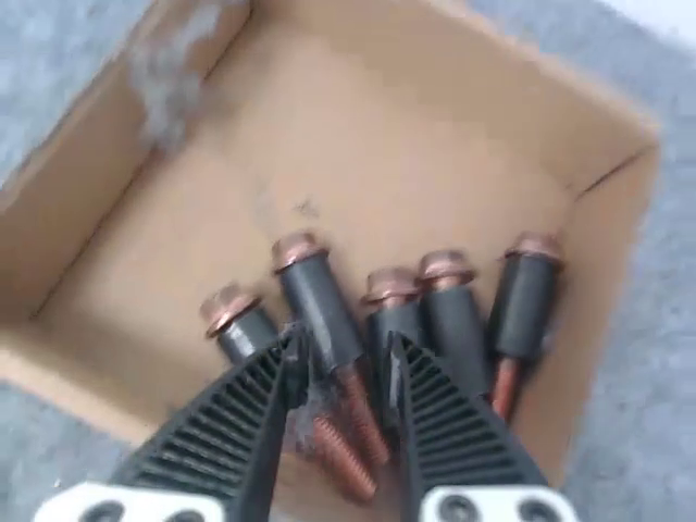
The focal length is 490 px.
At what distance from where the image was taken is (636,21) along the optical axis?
0.872 feet

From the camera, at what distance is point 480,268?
227 millimetres

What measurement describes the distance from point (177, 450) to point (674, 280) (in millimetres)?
243

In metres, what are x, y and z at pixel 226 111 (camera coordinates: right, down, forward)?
(-0.054, -0.068, 0.231)

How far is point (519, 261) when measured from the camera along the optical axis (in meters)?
0.21

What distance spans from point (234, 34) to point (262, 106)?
1.55 inches

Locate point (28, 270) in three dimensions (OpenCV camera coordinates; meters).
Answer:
(-0.114, 0.005, 0.180)

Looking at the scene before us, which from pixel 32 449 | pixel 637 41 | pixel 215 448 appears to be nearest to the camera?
pixel 215 448

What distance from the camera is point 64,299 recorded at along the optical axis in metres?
0.20

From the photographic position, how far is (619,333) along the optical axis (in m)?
0.23

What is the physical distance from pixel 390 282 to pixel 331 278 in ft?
0.08

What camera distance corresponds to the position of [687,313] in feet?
0.77

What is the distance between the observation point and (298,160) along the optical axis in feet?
0.75

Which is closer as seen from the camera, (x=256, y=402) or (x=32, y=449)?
(x=256, y=402)

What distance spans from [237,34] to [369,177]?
97mm

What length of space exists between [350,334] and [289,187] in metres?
0.07

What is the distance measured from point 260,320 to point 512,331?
0.10m

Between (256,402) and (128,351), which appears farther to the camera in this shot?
(128,351)

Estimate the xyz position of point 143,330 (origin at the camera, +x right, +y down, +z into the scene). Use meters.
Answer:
(-0.081, 0.030, 0.200)

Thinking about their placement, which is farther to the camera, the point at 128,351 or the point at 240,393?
the point at 128,351

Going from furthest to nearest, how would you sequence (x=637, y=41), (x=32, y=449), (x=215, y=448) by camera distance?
(x=637, y=41) → (x=32, y=449) → (x=215, y=448)

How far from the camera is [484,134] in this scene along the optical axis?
24.6 centimetres

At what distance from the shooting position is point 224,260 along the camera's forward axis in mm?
212
